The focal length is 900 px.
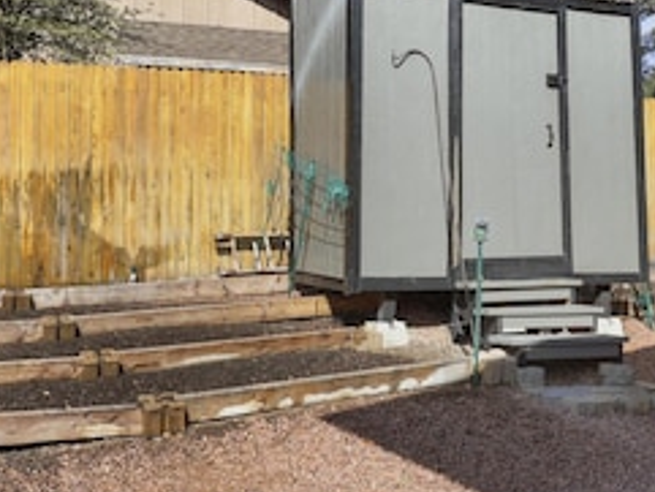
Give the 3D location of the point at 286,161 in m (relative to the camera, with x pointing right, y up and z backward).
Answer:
(-0.43, 0.90, -9.57)

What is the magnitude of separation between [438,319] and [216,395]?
3079mm

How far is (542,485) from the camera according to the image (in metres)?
4.79

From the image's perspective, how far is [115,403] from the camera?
5.33 metres

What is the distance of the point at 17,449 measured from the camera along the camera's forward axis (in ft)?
16.2

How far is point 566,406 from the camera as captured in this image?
239 inches

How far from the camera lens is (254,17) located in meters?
20.3

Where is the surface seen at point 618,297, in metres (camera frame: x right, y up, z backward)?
(3.09, -0.54, -9.43)

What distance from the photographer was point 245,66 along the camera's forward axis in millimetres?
18570

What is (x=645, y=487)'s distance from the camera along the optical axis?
477 centimetres

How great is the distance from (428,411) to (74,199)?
4589mm

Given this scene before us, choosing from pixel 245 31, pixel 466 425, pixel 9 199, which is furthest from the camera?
pixel 245 31

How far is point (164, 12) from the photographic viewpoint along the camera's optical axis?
62.4ft

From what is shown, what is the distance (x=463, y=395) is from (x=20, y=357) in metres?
3.05

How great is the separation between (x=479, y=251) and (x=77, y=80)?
4464 mm

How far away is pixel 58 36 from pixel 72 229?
20.9ft

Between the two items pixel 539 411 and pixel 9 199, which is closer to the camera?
pixel 539 411

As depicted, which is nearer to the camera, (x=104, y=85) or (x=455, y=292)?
(x=455, y=292)

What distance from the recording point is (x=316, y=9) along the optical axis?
8.03 m

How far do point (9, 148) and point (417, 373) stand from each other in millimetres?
4727

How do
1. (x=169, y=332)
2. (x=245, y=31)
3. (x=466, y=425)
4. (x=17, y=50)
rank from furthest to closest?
(x=245, y=31) → (x=17, y=50) → (x=169, y=332) → (x=466, y=425)

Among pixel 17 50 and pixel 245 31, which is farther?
pixel 245 31

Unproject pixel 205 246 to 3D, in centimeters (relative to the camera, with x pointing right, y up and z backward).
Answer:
(-128, 0, -946)
